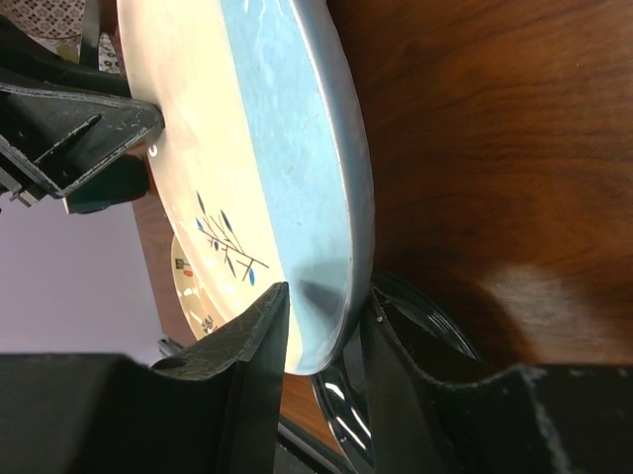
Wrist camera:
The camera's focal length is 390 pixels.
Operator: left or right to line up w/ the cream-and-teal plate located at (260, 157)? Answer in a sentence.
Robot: The lateral correction needed for the cream-and-teal plate is to the left.
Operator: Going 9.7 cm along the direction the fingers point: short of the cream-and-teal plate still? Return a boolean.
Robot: false
